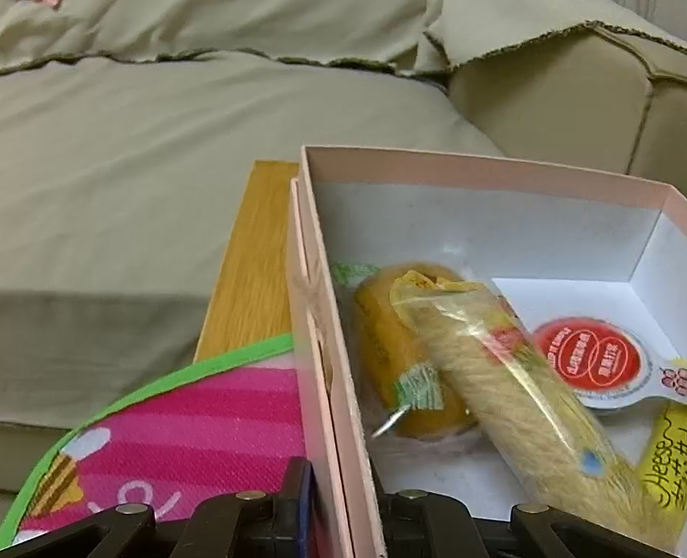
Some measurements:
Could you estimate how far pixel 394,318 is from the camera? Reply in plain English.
The camera is separated from pixel 394,318 by 18.3 cm.
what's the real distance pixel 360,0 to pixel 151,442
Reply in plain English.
The distance from pixel 360,0 to pixel 151,442 is 83.8 cm.
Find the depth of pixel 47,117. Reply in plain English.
Pixel 47,117 is at a depth of 57.4 cm.
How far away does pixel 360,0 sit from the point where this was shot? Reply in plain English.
From where the picture was taken, pixel 360,0 is about 82.3 cm away.
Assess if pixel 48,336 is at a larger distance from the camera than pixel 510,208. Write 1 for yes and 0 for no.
1
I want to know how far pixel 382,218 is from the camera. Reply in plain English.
The distance between the camera and pixel 382,218 comes out to 23.3 cm.
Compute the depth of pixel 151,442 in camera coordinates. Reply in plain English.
From the lens, pixel 151,442 is about 17.1 cm away.
